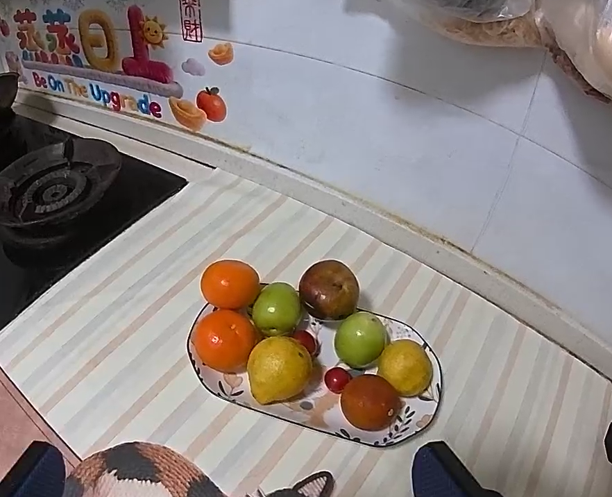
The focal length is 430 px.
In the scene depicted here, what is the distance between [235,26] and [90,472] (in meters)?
0.570

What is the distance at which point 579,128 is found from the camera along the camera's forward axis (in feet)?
1.206

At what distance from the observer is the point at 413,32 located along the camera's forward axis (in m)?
0.415

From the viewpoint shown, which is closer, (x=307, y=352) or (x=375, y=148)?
(x=307, y=352)

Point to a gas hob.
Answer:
(39, 216)

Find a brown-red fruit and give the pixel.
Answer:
[329,289]

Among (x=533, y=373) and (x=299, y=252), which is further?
(x=299, y=252)

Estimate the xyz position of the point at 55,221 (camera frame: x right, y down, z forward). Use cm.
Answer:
(-37.3, -5.4, 56.6)

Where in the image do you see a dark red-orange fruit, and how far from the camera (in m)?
[370,402], 0.364 m

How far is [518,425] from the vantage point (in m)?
0.417

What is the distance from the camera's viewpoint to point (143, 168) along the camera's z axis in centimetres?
69.0

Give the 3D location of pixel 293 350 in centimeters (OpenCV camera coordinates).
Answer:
(-1.1, 9.4, 38.6)

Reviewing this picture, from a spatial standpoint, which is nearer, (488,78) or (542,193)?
(488,78)

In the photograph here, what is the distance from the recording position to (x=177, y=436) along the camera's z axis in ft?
1.223

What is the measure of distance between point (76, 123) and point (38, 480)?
94.8 centimetres

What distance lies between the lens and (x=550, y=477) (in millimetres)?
371

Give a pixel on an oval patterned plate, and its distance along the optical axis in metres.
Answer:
[407, 430], 0.382 metres

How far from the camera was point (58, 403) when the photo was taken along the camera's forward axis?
37.8cm

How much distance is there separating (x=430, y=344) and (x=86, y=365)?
40.0 centimetres

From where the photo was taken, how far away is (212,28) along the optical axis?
0.545 metres

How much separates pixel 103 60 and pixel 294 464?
764mm
